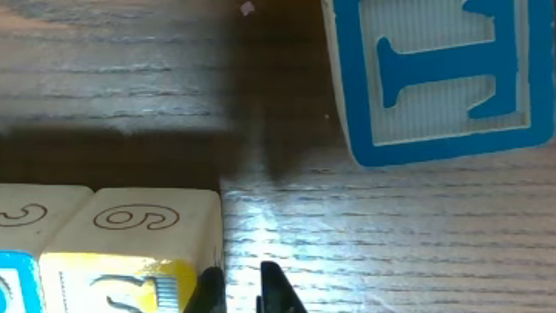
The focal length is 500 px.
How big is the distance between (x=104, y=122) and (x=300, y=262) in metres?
0.057

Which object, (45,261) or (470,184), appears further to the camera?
(470,184)

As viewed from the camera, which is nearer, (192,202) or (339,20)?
(339,20)

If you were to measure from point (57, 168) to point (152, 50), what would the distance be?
0.125 feet

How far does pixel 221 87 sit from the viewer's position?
0.108 metres

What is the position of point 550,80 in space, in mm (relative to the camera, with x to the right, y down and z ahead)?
(39, -11, 75)

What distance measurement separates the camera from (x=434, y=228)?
0.387 feet

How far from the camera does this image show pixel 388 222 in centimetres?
11.8

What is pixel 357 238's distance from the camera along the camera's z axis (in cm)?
11.9

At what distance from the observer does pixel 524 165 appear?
0.368 ft

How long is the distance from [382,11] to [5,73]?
0.086 meters

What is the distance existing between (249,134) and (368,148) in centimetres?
3.8

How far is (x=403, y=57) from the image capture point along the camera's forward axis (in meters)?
0.075

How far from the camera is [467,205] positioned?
0.380ft

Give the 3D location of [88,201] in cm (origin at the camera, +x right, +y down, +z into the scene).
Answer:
(-4.2, 1.0, 10.9)

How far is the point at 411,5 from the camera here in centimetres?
7.3
